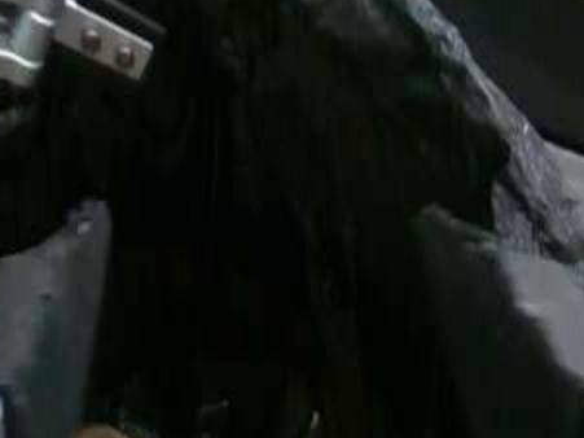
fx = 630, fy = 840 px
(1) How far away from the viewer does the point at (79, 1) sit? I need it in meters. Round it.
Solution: 0.16
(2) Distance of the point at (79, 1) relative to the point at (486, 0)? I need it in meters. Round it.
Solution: 0.59
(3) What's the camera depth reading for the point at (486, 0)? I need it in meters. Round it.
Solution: 0.69
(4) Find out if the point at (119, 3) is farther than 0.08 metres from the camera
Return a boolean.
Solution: True
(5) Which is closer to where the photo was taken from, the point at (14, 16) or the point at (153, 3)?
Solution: point at (14, 16)
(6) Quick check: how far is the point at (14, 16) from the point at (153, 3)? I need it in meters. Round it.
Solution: 0.04
